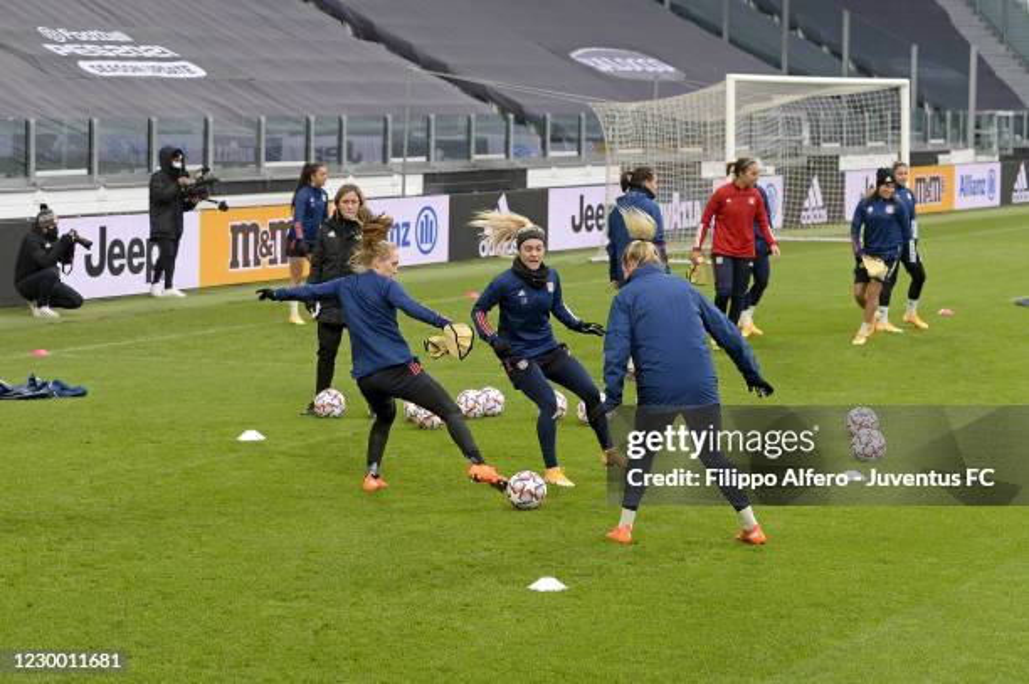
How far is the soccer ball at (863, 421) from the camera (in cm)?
1614.8
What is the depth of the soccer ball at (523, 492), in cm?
1425.0
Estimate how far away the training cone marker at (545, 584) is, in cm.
1196.5
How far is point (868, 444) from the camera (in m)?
15.859
